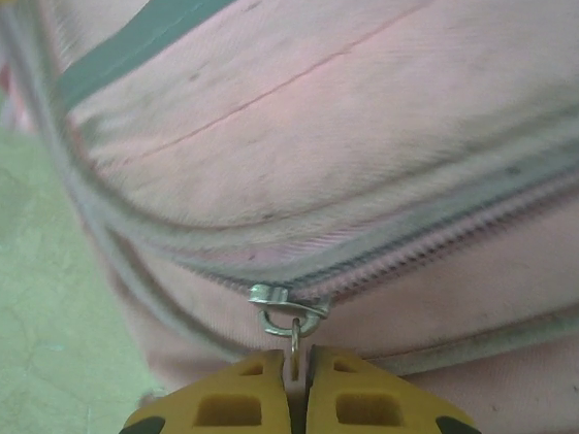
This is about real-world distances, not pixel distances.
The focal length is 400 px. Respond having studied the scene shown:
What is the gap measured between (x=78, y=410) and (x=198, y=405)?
0.575 feet

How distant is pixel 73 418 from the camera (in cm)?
20.3

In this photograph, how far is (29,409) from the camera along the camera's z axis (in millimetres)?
213

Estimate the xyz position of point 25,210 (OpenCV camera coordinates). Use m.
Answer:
(-0.152, -0.003, 0.235)

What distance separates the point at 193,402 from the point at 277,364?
20mm

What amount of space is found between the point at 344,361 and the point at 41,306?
0.201 metres

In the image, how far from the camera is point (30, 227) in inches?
9.14

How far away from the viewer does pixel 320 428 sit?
0.206ft

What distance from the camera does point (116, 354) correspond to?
20.1cm

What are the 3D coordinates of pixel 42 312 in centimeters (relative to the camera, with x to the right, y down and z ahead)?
(-13.4, 5.2, 22.0)

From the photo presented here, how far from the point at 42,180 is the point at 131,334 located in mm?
108

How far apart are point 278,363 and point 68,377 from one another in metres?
0.176

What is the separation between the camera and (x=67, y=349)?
0.211 meters

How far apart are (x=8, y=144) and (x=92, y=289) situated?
11.1 cm

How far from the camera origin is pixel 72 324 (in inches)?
8.37

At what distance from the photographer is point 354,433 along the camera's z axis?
0.200ft

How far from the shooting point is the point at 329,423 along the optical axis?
64mm

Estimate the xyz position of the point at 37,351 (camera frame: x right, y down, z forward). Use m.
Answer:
(-0.135, 0.072, 0.217)
